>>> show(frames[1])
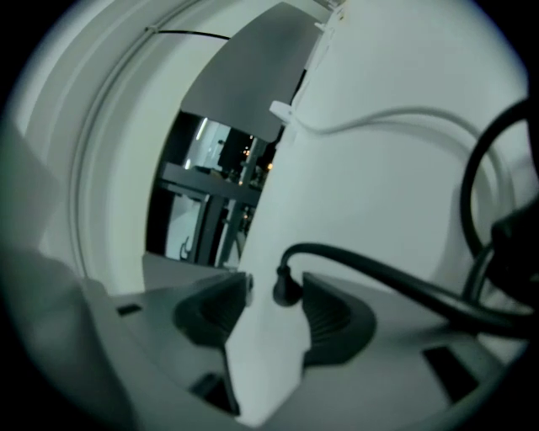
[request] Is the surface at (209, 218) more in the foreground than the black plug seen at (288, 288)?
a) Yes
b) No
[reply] b
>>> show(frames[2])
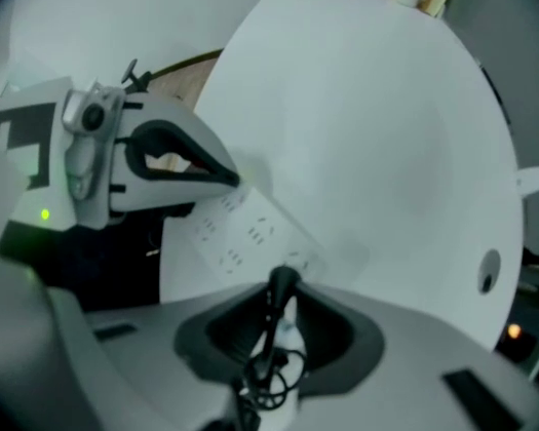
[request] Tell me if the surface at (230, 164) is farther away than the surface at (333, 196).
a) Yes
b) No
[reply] b
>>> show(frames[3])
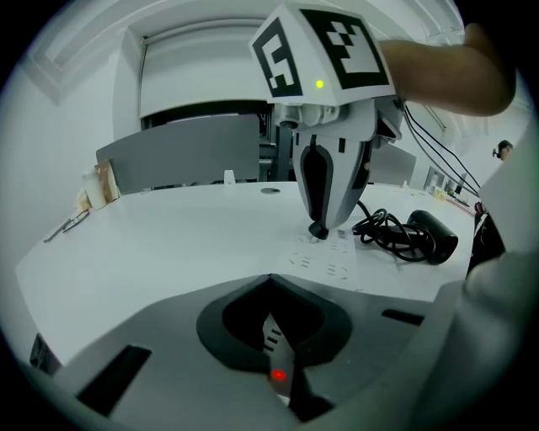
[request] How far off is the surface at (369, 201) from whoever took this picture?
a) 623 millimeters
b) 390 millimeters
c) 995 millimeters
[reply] b
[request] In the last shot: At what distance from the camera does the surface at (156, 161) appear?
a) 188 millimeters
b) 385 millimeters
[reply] b
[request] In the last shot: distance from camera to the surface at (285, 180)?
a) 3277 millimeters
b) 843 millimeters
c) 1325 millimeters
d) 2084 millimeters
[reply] b
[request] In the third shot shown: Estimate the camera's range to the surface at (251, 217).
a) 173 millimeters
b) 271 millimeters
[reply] b
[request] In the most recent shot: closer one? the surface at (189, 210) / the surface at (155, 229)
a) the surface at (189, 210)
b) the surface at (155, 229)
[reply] b
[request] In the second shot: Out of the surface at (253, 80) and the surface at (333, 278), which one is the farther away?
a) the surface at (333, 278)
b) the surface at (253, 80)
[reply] b
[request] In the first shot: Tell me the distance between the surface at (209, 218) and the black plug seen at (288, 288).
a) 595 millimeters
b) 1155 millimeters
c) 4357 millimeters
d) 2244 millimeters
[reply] a
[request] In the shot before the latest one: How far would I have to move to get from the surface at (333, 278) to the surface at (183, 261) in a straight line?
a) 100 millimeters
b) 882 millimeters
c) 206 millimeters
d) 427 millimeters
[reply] c
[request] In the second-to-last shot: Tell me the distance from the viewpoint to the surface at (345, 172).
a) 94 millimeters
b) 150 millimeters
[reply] b
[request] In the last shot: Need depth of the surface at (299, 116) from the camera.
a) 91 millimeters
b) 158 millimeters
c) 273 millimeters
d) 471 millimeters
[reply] a
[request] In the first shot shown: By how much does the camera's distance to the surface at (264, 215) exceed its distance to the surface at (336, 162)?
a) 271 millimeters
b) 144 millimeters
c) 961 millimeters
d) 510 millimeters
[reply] b
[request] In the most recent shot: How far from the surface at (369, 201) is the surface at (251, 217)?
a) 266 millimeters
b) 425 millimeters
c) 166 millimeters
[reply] b
